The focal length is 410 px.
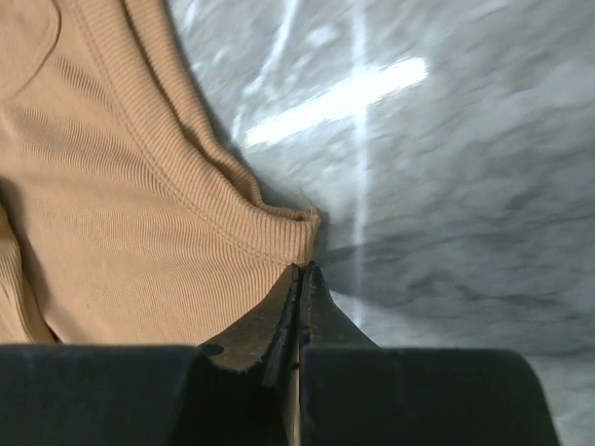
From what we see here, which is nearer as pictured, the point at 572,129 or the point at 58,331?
the point at 572,129

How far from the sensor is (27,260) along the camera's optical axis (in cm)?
24.7

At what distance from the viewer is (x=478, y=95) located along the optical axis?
0.105m

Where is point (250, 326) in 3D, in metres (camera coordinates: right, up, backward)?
(-0.010, -0.023, -0.090)

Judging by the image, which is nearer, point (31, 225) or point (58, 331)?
point (31, 225)

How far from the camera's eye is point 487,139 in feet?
0.354

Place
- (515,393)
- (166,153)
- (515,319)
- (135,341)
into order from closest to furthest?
(515,393), (515,319), (166,153), (135,341)

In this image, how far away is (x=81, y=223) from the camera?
0.672 ft

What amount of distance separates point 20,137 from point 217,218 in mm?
120

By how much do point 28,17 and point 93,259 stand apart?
0.111 m

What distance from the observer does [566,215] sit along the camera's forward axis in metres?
0.105

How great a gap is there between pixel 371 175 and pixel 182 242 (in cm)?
8.8

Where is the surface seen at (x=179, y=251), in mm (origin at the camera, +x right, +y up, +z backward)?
(-51, -12, -176)

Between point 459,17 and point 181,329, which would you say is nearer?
point 459,17

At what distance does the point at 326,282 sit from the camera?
0.150 meters

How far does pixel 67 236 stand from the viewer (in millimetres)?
216

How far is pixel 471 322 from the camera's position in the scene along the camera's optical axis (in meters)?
0.128

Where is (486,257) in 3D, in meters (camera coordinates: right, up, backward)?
(0.057, -0.010, -0.119)

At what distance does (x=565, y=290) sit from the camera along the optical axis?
11.1cm

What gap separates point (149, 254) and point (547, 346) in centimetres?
16.1

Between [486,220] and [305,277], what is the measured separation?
58 millimetres

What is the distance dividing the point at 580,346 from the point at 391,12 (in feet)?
0.363

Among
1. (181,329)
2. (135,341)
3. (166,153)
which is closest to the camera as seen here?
(166,153)
